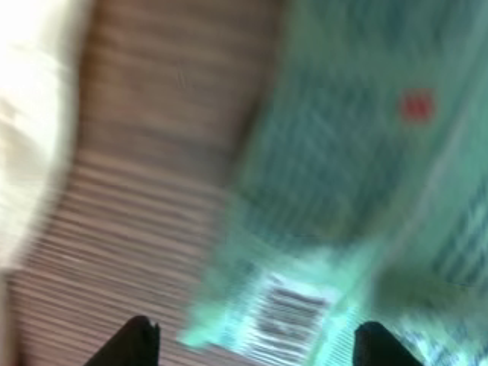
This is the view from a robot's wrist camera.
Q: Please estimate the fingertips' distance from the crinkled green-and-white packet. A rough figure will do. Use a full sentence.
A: The gap from the gripper tips to the crinkled green-and-white packet is around 2 inches.
